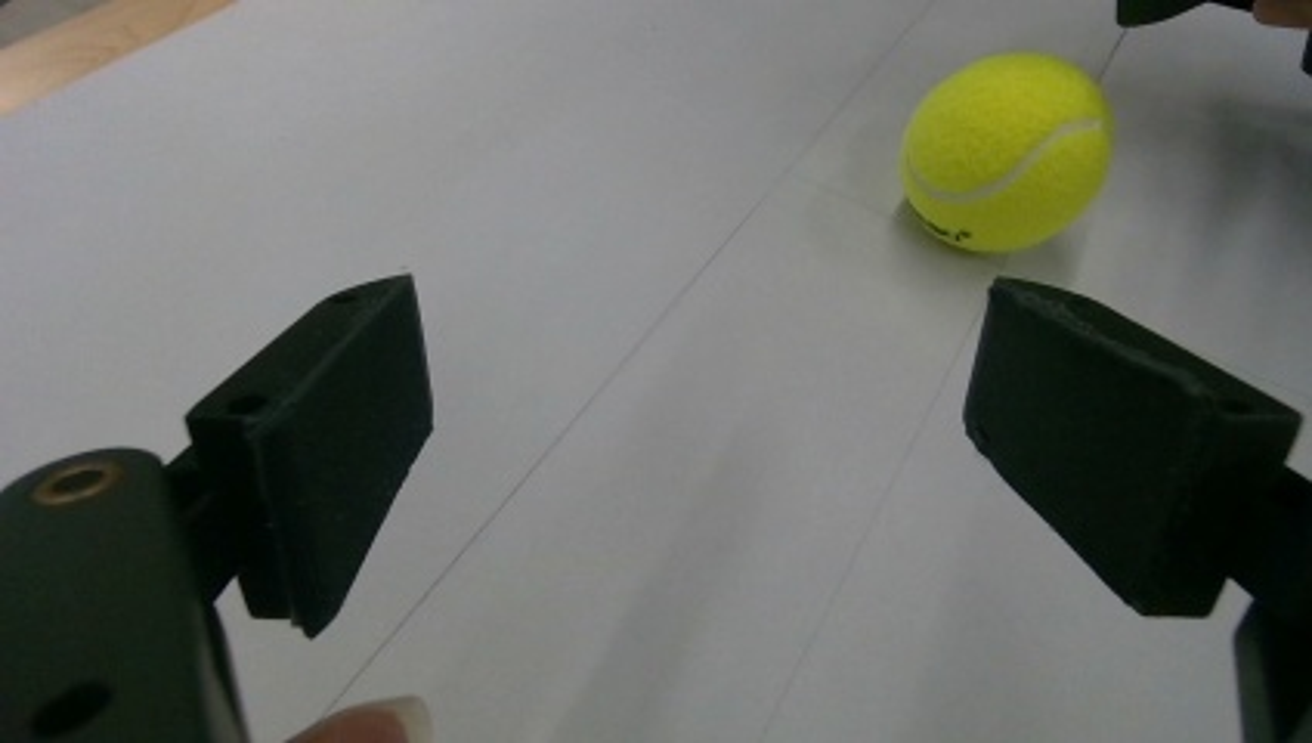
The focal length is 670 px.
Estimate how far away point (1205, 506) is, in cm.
6.7
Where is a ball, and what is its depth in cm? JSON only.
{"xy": [1004, 150], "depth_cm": 20.9}
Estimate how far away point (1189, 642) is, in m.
0.178
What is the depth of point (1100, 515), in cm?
7.7
